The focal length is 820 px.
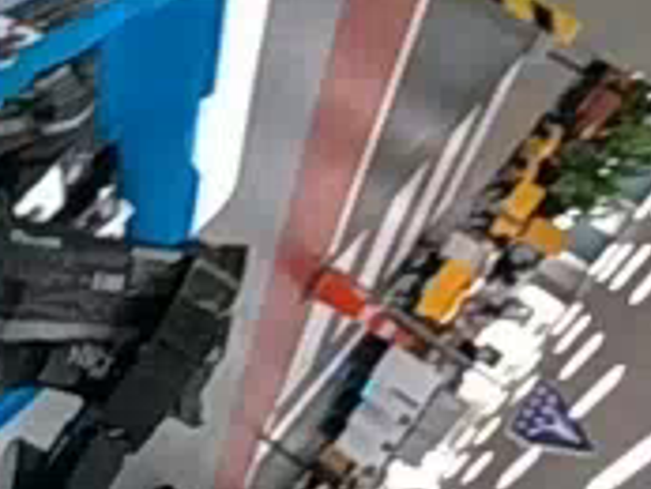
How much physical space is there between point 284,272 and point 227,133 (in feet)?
11.785

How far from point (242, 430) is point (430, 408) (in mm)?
3123

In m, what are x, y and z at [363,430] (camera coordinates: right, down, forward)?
(0.379, 1.938, 8.546)

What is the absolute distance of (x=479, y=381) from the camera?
8314mm

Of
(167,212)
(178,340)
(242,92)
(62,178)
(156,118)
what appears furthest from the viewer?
(242,92)

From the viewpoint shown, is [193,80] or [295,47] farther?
[295,47]

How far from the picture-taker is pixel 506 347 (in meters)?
9.222

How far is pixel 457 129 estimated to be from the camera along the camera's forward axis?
19.555 ft

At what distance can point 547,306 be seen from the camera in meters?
9.475

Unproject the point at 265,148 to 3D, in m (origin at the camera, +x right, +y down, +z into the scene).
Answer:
(-0.239, -0.377, 3.181)

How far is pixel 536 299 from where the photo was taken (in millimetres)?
9479

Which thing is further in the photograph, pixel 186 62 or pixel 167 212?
pixel 167 212

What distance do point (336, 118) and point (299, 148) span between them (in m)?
0.312

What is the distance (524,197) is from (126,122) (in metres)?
9.567

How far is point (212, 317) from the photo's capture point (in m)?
0.448

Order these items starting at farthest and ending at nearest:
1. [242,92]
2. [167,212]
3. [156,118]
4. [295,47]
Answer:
1. [295,47]
2. [242,92]
3. [167,212]
4. [156,118]

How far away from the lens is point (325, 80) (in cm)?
329.0

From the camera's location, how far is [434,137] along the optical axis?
548.8 cm

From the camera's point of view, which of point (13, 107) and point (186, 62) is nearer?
point (13, 107)

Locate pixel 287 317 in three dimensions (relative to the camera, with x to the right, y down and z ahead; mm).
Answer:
(-240, 455, 5074)

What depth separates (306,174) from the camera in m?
3.789

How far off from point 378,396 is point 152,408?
8042 mm

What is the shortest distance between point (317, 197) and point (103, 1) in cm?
367.8
